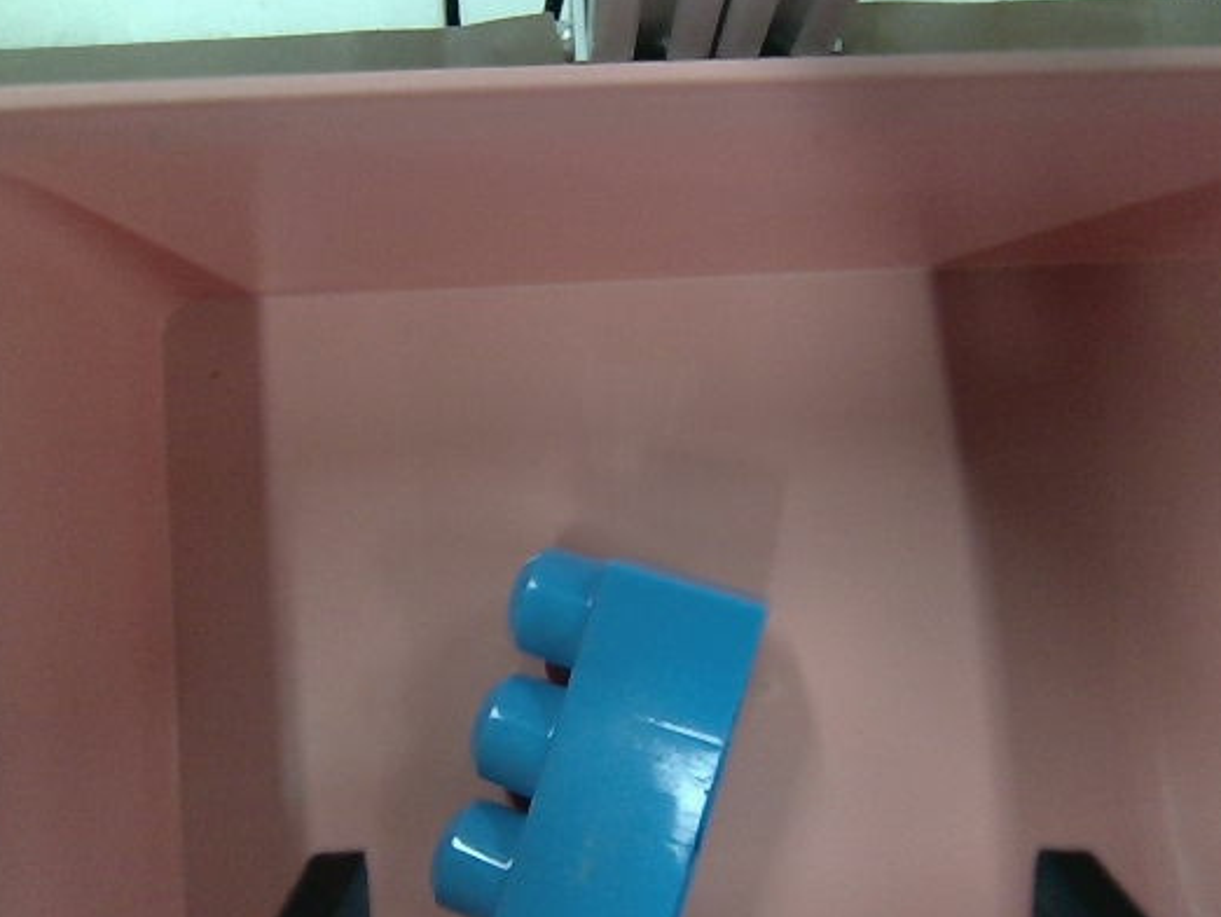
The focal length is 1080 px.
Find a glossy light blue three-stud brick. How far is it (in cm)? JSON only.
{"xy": [576, 880], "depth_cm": 23.9}
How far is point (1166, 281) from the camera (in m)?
0.304
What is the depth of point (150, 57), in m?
0.299
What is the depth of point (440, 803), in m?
0.278
